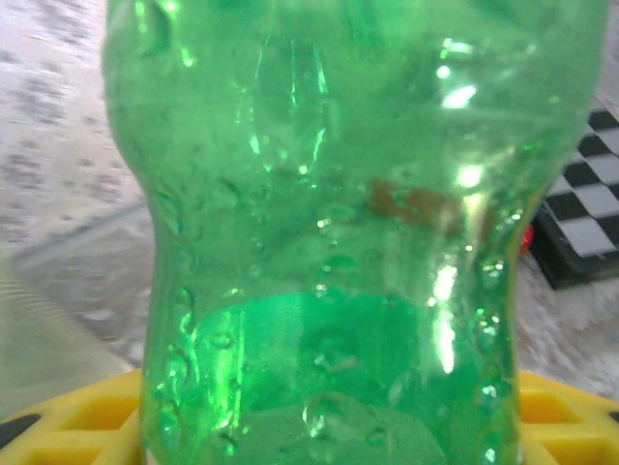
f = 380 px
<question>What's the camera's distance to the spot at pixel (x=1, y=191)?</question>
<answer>About 407mm.</answer>
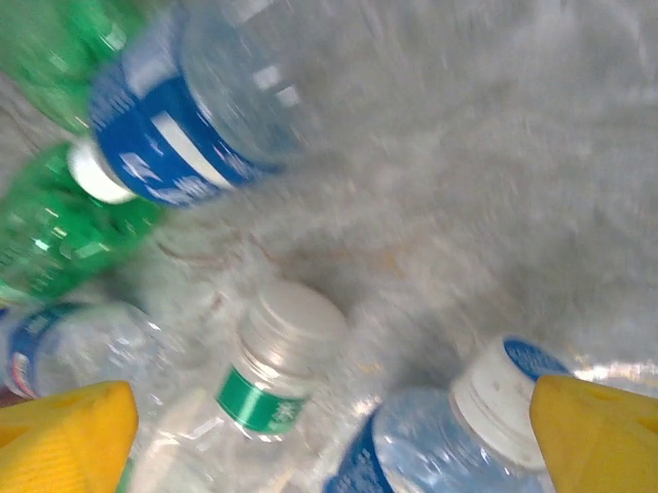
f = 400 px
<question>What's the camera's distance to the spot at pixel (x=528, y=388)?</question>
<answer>About 110mm.</answer>
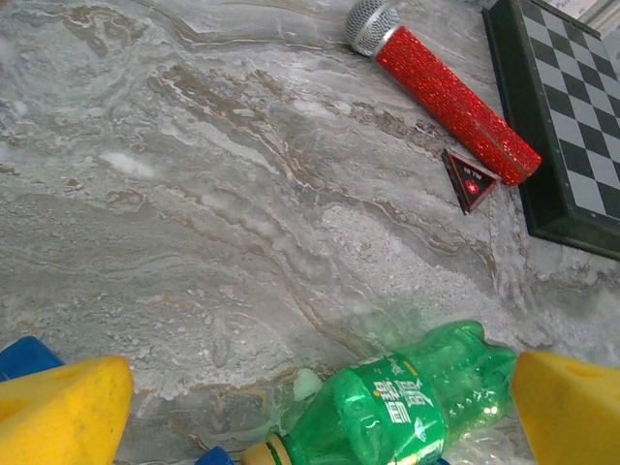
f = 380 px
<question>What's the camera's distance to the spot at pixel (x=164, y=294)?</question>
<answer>About 221mm.</answer>
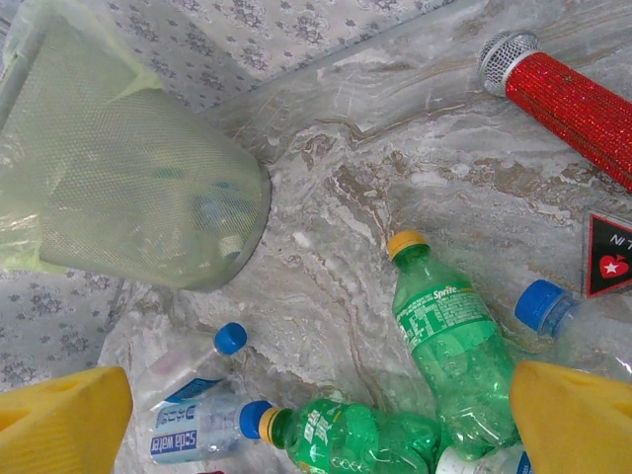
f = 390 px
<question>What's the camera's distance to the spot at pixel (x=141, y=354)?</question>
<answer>About 585mm.</answer>
